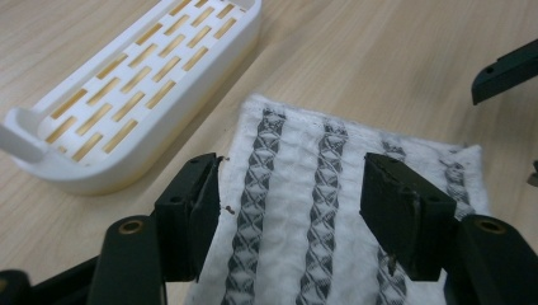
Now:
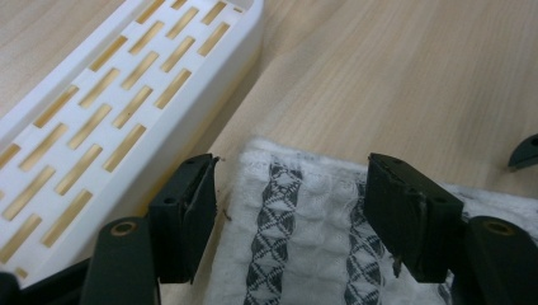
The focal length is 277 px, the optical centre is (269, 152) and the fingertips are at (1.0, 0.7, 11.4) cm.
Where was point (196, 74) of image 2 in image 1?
[210, 51]
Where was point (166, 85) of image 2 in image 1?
[190, 57]
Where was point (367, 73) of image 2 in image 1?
[335, 58]
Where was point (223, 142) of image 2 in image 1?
[229, 100]
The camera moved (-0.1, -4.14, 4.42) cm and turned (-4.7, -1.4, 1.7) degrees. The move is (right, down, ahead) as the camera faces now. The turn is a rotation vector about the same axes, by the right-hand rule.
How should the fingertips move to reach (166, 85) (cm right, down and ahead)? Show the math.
Match in image 1: (190, 57)
Lens distortion: small
With the camera's turn undone = (190, 57) rotated by (4.7, 1.4, -1.7) degrees = (192, 34)
Disparity in y = 34 - 85 = -51 px
Pixels from centre = 34 - 152 = -118 px
Depth = (focal length × move down - pixels from centre × move ahead) / disparity = (277 × (-4.14) - (-118) × 4.42) / (-51) = (-1146.78 - (-521.56)) / (-51) = -625.22 / (-51) = 12.3 cm
Right of the camera = (x - centre x) × depth / focal length = (166 - 269) × 12.3 / 277 = -4.6 cm
Down from the camera = (y - centre y) × depth / focal length = (85 - 152) × 12.3 / 277 = -3.0 cm
From the fingertips = (right, down, depth) - fingertips = (-4.6, -3.0, 12.3) - (1.0, 0.7, 11.4) = (-5.6, -3.7, 0.9) cm
Would the fingertips close on that exact spot? no
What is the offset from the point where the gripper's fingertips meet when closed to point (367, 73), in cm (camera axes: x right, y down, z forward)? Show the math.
Match in image 1: (335, 58)
Lens distortion: small
With the camera's turn undone = (335, 58) rotated by (4.7, 1.4, -1.7) degrees = (341, 29)
Disparity in y = 29 - 73 = -44 px
Pixels from centre = 29 - 152 = -123 px
Depth = (focal length × move down - pixels from centre × move ahead) / disparity = (277 × (-4.14) - (-123) × 4.42) / (-44) = (-1146.78 - (-543.66)) / (-44) = -603.12 / (-44) = 13.7 cm
Right of the camera = (x - centre x) × depth / focal length = (367 - 269) × 13.7 / 277 = 4.8 cm
Down from the camera = (y - centre y) × depth / focal length = (73 - 152) × 13.7 / 277 = -3.9 cm
From the fingertips = (right, down, depth) - fingertips = (4.8, -3.9, 13.7) - (1.0, 0.7, 11.4) = (3.8, -4.6, 2.3) cm
Would the fingertips close on that exact spot? no
